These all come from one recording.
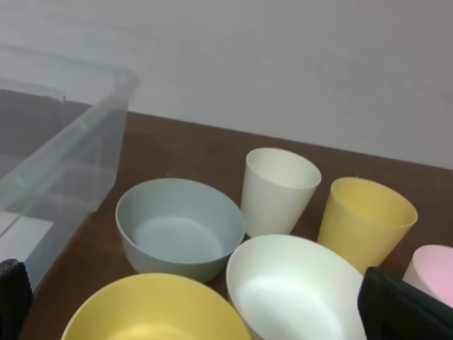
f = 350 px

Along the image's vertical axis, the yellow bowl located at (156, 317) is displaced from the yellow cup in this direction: down.
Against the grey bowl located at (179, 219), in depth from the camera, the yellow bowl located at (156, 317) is closer.
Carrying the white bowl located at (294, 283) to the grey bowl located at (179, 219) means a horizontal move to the left in the frame.
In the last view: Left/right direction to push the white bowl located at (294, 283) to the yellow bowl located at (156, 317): left.
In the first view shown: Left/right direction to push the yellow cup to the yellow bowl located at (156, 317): left.
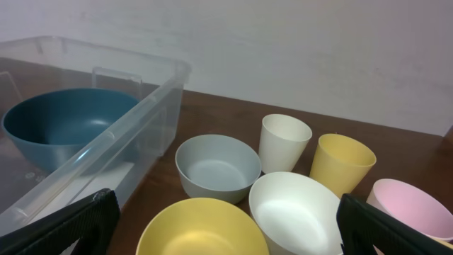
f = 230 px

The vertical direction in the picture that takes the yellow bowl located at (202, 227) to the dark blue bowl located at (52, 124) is up.
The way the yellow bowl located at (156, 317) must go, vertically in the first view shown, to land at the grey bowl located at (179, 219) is up.
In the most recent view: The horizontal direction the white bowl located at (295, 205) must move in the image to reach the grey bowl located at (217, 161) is left.
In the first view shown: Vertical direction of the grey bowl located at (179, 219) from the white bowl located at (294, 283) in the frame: up
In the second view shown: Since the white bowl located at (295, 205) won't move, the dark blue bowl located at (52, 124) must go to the right in the image to meet it.
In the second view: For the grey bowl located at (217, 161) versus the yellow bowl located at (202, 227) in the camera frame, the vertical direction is up.
